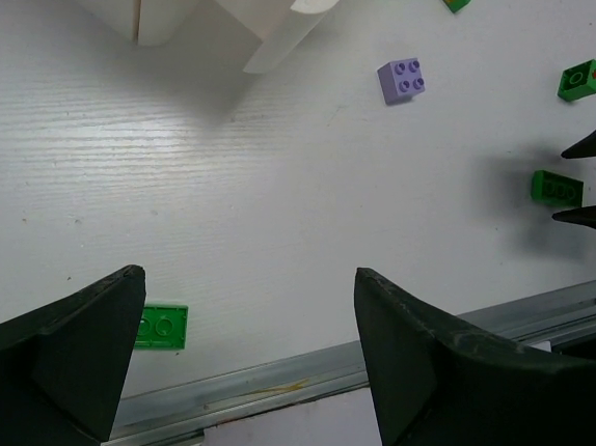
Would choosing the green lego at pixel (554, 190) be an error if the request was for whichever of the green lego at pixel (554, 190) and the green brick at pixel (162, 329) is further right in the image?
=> No
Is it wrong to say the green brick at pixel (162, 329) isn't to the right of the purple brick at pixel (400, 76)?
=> No
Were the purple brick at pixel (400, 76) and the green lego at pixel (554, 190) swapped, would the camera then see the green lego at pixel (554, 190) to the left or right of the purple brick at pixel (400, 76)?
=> Left
